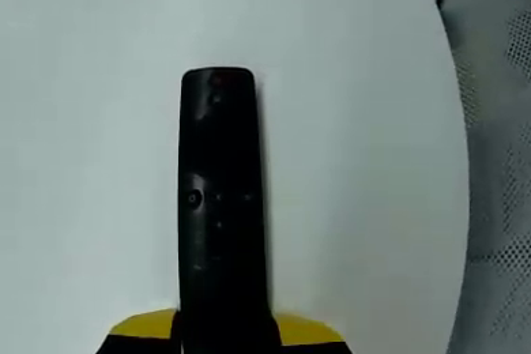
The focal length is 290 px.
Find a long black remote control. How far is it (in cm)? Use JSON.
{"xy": [225, 316], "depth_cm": 10.5}
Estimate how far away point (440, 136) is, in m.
0.140
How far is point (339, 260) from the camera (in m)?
0.127
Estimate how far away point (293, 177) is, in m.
0.139
